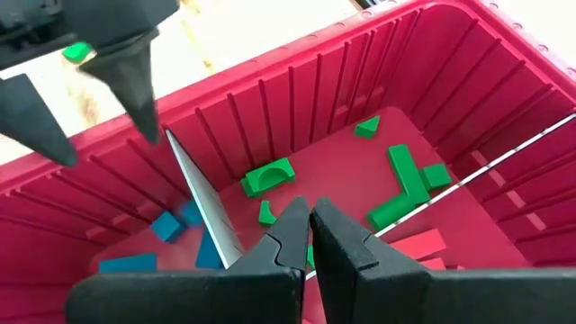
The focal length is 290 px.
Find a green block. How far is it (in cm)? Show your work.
Location: (410, 181)
Endpoints: (395, 146), (421, 203)
Size in the image = √((421 - 395)² + (203 - 146)²) = 63 px
Actual size ≈ 9.1 cm
Distance from the camera = focal length · actual size / size in the image = 290 · 9.1 / 63 = 41.9 cm
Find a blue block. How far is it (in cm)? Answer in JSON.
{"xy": [139, 264], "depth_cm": 38.1}
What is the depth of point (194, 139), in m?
0.294
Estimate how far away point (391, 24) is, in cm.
30.1
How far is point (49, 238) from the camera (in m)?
0.310
